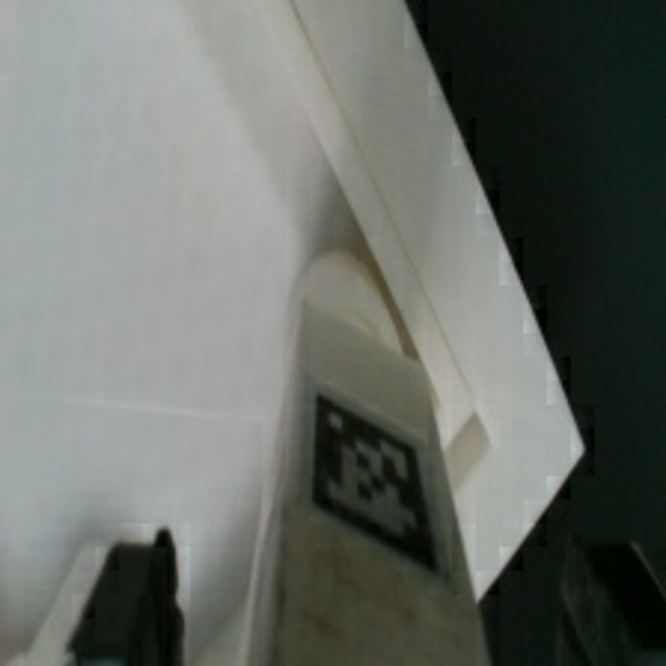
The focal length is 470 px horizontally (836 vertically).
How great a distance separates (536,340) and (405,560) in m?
0.070

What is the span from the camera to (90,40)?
12.9 cm

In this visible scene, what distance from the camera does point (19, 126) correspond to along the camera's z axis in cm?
13.0

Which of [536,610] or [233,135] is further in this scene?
[536,610]

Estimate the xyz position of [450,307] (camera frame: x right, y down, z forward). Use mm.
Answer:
(29, -3, 119)

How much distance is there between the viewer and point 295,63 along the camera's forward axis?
0.109 m

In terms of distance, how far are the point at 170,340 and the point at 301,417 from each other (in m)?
0.078

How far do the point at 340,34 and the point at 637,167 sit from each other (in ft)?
0.334

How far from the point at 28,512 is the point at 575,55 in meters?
0.185

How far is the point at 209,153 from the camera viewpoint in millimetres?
135

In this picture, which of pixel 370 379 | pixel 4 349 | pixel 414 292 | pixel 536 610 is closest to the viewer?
pixel 370 379

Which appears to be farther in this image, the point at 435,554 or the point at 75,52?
the point at 75,52

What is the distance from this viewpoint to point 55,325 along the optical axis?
5.48 inches

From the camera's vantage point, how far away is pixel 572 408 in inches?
6.18

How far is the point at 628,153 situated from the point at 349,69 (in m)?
0.095

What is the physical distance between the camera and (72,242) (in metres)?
0.136

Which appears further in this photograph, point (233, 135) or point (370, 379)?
point (233, 135)

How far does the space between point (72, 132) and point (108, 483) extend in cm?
6.0

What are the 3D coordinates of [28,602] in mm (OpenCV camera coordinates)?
(-100, 50, 151)

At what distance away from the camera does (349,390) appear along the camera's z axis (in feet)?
0.296

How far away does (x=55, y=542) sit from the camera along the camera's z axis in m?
0.149

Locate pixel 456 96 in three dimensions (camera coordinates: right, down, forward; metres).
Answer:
(0.035, -0.039, 0.139)

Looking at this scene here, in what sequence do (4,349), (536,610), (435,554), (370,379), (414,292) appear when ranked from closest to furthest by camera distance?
1. (435,554)
2. (370,379)
3. (414,292)
4. (4,349)
5. (536,610)
